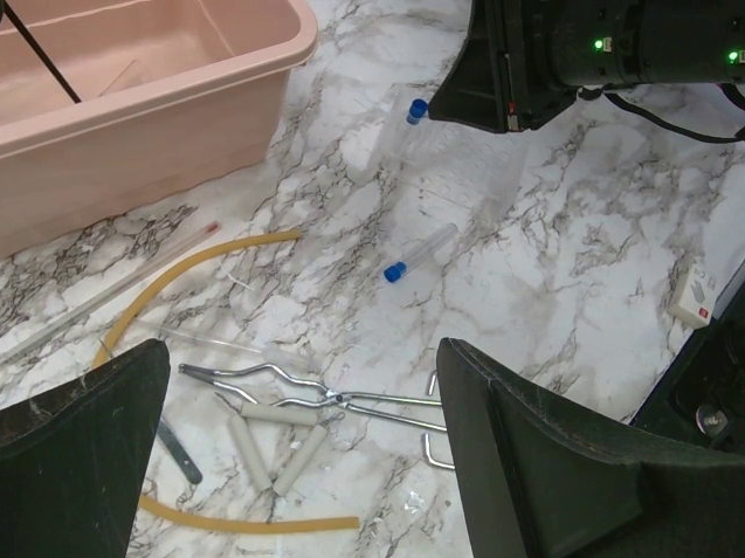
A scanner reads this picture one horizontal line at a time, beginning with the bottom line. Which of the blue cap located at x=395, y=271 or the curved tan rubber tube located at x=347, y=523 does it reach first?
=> the curved tan rubber tube
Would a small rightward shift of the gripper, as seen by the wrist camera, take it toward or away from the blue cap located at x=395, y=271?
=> toward
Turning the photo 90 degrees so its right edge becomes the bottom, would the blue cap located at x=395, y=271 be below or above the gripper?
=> below
